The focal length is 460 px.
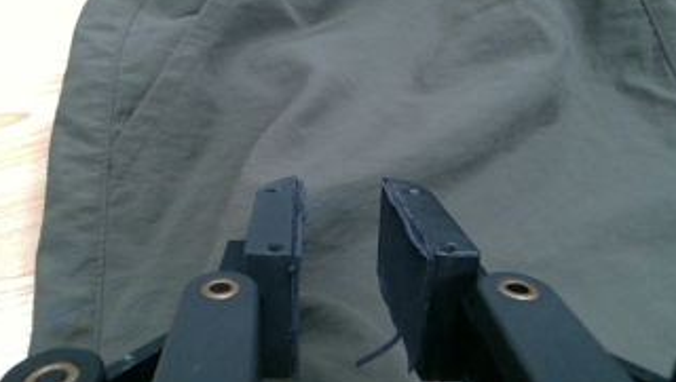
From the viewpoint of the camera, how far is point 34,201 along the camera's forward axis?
136mm

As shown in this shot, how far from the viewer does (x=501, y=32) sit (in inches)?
6.97

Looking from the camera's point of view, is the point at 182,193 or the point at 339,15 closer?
the point at 182,193

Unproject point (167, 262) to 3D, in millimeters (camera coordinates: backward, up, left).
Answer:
(-121, -20, 46)

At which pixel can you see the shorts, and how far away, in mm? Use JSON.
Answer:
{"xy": [489, 77], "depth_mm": 170}

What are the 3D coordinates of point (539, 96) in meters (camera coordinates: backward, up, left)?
(-0.171, 0.034, -0.072)

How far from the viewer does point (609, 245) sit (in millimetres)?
157

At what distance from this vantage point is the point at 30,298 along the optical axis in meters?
0.12

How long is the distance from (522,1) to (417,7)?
0.130 ft

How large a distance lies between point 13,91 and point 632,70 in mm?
237

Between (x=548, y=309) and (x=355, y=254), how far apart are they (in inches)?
2.51

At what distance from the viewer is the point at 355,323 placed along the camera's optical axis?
0.11 m

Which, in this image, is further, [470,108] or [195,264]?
[470,108]

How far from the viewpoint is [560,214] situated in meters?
0.16

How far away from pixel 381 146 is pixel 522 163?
5.4 cm

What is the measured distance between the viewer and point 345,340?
4.16 inches

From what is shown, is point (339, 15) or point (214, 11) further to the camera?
point (339, 15)

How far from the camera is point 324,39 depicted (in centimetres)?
16.8
